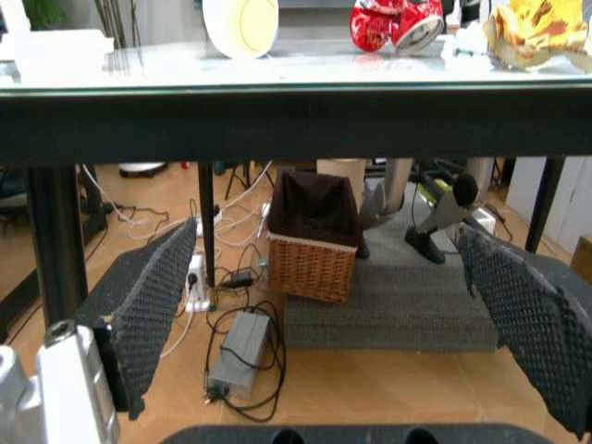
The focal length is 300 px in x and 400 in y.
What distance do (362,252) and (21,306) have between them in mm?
1390

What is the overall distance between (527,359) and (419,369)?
1035mm

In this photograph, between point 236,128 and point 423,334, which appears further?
point 423,334

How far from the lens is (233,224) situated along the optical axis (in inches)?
68.33

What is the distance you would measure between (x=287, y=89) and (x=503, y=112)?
15.5 centimetres

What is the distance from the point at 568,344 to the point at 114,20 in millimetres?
2594

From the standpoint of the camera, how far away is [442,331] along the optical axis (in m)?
1.023

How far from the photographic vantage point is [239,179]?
2215mm

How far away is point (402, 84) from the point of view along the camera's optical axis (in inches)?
8.13

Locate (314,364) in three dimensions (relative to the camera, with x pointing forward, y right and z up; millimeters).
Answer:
(1017, 71, -372)

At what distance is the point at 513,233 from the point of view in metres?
1.644

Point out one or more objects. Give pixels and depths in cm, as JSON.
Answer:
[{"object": "wicker basket", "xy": [319, 240], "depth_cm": 98.1}]

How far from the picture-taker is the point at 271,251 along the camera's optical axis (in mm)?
1010

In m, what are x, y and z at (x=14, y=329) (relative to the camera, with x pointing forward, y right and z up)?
(1.130, -1.080, -0.319)

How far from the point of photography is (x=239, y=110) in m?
0.213

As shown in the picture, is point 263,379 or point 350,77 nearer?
point 350,77

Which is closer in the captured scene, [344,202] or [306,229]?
[306,229]

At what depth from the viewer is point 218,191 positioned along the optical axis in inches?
81.18
